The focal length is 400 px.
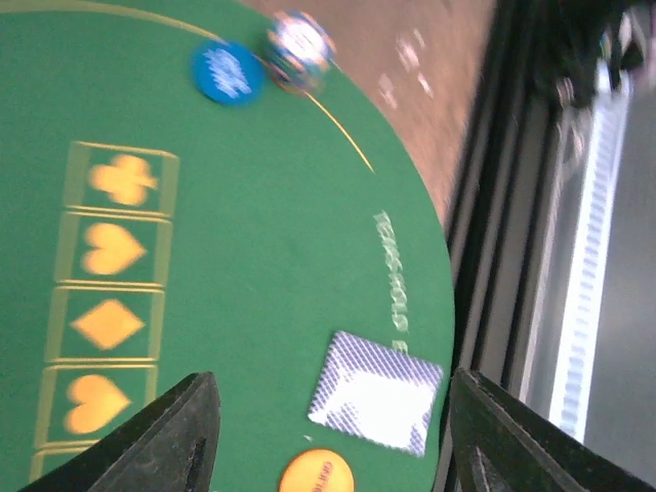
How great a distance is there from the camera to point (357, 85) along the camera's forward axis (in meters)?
0.321

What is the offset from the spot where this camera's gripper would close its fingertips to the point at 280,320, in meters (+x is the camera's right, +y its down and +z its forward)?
(-0.035, 0.013, 0.175)

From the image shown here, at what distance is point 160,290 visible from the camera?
0.251m

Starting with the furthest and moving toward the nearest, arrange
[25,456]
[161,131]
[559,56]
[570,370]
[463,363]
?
[559,56] > [570,370] > [463,363] > [161,131] > [25,456]

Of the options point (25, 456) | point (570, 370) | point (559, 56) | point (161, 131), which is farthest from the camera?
point (559, 56)

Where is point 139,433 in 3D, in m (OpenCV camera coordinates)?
(-0.031, 0.029, 0.064)

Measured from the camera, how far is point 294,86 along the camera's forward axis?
0.294 m

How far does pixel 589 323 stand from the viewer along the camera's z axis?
348 millimetres

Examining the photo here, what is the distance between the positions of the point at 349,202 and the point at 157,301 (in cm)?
14.8

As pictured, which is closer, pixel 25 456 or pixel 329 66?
pixel 25 456

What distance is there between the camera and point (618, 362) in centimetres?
35.0

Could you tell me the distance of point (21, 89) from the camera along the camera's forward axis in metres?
0.246

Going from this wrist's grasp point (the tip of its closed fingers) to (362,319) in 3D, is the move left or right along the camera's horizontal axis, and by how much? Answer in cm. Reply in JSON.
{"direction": "right", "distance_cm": 2.1}

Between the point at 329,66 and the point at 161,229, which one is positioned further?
the point at 329,66

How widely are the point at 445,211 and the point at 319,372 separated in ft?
0.532

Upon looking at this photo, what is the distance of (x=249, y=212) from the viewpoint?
276mm

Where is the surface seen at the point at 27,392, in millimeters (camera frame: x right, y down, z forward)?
(-170, 80, 221)

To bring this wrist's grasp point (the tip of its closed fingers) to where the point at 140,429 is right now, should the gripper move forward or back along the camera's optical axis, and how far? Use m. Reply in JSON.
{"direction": "back", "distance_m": 0.030}

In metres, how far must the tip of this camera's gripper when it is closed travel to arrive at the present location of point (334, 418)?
0.191

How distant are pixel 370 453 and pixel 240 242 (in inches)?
6.65

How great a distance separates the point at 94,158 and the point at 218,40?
0.122 metres

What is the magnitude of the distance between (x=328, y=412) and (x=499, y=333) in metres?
0.152

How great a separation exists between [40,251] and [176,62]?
0.153 meters

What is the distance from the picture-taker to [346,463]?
10.50 inches

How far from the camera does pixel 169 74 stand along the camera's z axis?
0.904ft

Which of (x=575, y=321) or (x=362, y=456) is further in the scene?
(x=575, y=321)

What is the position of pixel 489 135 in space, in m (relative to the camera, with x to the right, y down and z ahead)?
(0.138, -0.100, 0.352)
